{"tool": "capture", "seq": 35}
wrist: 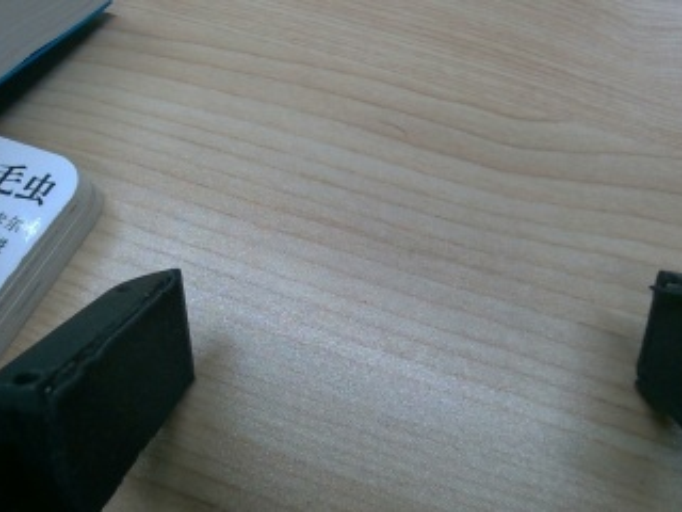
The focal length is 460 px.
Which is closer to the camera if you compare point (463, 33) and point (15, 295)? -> Point (15, 295) is in front.
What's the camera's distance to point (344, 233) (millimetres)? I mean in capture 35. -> Its depth is about 113 millimeters.
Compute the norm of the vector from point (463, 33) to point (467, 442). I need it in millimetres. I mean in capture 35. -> Around 120 millimeters, point to point.
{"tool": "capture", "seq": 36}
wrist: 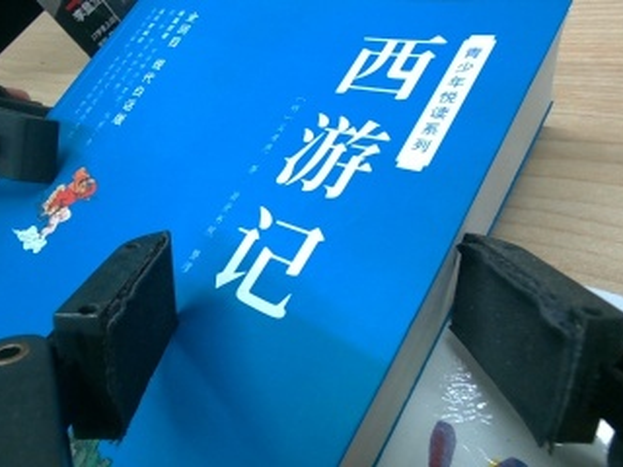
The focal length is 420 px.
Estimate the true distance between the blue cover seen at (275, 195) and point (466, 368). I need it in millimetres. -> 65 millimeters or so.
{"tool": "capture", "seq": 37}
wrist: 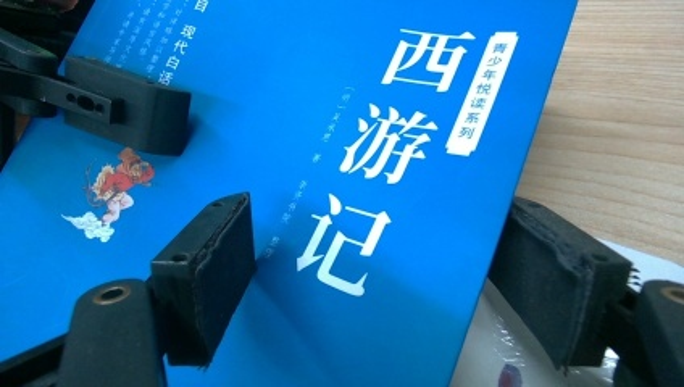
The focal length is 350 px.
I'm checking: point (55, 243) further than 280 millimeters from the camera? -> nope
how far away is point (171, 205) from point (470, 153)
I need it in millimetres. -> I get 89 millimeters.
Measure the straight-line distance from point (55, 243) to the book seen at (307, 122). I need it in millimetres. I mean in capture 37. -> Approximately 100 millimeters.
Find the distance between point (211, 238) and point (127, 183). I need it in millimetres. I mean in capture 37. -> Close to 68 millimeters.
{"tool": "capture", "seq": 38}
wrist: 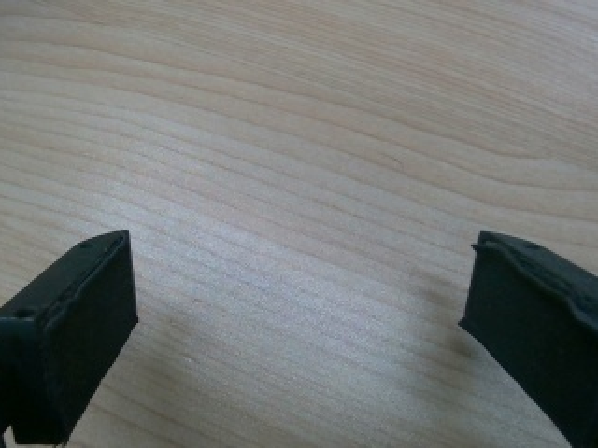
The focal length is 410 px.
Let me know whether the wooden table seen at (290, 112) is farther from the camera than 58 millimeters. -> yep
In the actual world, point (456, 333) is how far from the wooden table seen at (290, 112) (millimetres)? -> approx 86 millimeters
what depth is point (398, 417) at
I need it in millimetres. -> I'd estimate 102 millimeters.
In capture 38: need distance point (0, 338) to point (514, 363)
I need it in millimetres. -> About 89 millimeters apart.
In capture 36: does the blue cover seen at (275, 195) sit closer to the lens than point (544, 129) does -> yep
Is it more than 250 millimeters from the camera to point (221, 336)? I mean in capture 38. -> nope
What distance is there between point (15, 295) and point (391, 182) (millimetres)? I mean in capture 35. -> My estimate is 88 millimeters.
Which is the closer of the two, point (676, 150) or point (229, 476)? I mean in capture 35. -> Point (229, 476) sits closer.
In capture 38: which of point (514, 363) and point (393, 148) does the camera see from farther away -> Point (393, 148), by depth.
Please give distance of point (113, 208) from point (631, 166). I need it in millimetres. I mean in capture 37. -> Estimated: 176 millimeters.
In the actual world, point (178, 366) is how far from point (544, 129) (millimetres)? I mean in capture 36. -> Just about 139 millimeters.
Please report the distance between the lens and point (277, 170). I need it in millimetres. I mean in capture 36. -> The camera is 118 millimeters from point (277, 170).
